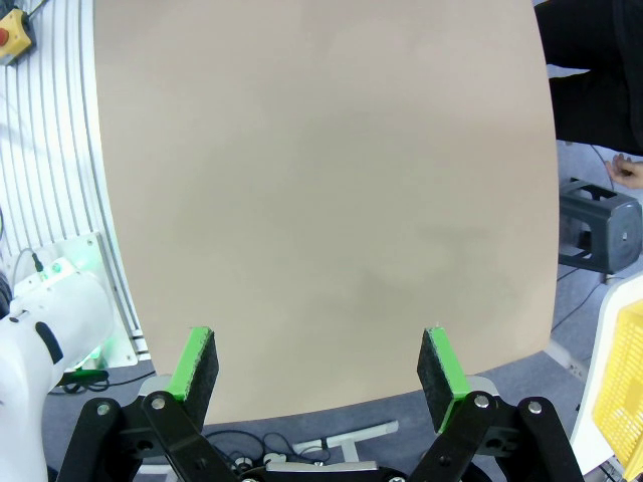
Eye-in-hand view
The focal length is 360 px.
Determine whether the surface at 399,290 is positioned at a distance of less than 300 millimetres from the camera.
Answer:
No.
What's the camera's distance to the surface at 599,271?
Answer:
Approximately 1111 millimetres.
How much distance separates the camera from the surface at 380,108?
Answer:
Approximately 399 millimetres.
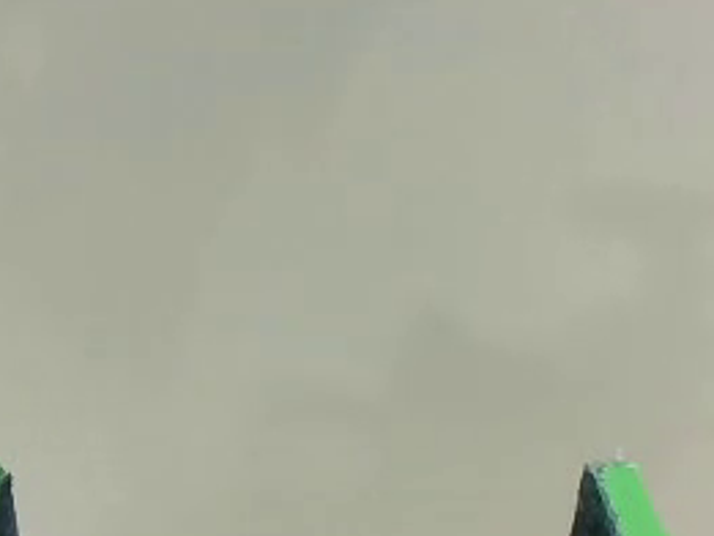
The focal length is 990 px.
Determine whether the surface at 370,386 is positioned at a distance of less than 300 millimetres from the camera.
Answer:
No.
What's the camera's distance to the surface at 709,479?
Answer:
Approximately 495 millimetres.
How much distance separates the camera from the surface at 622,304?
Answer:
Approximately 461 millimetres.
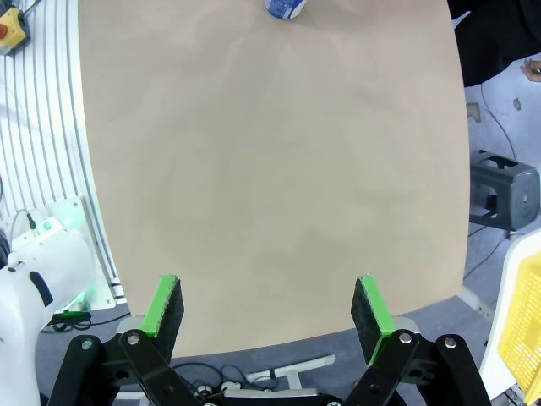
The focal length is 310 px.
Determine whether the surface at 201,42 is positioned at a distance of less than 200 millimetres from the camera.
Answer:
No.
What's the camera's distance to the surface at 250,320?
Answer:
Approximately 465 millimetres.
How much distance separates the camera from the surface at 108,76?
Answer:
Approximately 356 millimetres.
